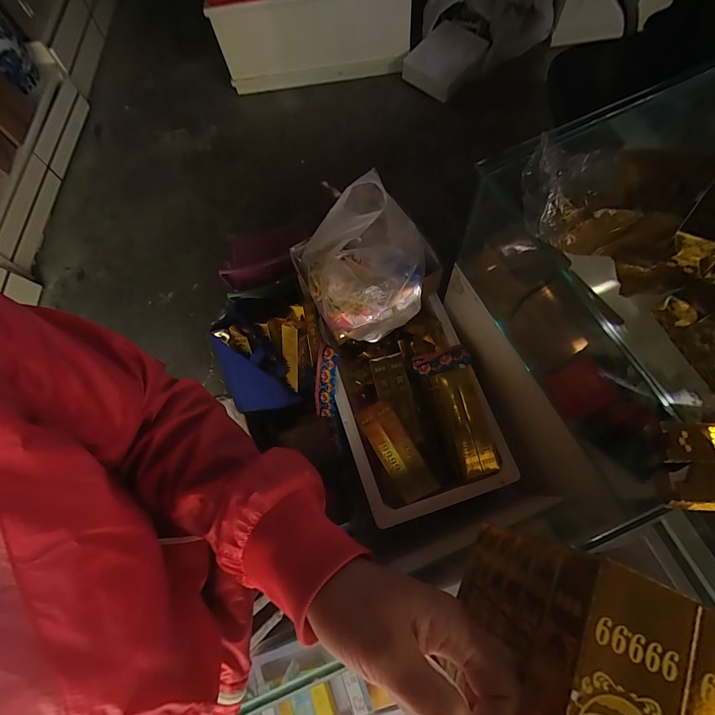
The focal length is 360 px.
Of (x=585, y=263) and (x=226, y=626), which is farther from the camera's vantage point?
(x=585, y=263)

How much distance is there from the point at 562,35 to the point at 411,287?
1913mm

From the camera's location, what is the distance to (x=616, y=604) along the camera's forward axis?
170 mm

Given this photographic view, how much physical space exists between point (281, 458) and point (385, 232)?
2.219ft

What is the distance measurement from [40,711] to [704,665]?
0.917 ft

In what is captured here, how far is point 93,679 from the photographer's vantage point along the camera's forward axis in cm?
16.5

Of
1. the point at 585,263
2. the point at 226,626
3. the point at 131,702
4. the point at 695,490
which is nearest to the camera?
the point at 131,702

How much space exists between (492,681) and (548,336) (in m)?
0.59

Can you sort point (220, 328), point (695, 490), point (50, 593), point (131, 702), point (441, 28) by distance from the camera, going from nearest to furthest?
point (50, 593)
point (131, 702)
point (695, 490)
point (220, 328)
point (441, 28)

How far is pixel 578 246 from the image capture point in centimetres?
48.8

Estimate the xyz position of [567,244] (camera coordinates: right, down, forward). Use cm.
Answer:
(28.2, -15.2, 48.8)

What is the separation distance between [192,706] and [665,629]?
25.8cm

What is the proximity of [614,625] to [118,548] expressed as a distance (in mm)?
244

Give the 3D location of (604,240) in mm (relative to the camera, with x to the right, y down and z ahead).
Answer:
(317, -150, 467)

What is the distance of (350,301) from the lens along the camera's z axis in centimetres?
76.3

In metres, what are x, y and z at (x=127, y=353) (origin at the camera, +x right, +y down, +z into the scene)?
(-0.178, -0.003, 0.281)

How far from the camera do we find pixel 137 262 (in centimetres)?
174.5

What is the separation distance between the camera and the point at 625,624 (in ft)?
0.55

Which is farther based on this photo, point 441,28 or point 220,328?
point 441,28

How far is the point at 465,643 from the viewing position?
18.5cm

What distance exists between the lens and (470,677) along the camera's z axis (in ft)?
0.60

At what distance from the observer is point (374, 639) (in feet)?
0.57

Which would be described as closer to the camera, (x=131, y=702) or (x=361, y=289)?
(x=131, y=702)
